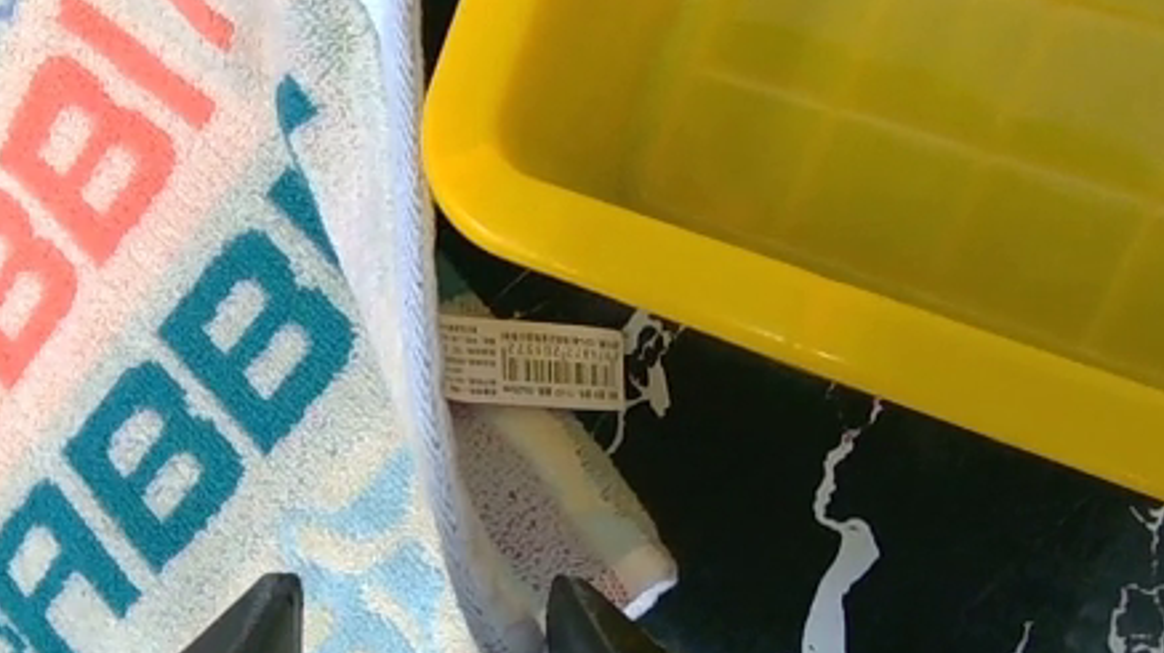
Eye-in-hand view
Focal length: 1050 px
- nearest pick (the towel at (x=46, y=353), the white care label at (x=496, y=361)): white care label
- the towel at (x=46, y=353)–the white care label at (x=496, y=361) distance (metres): 0.12
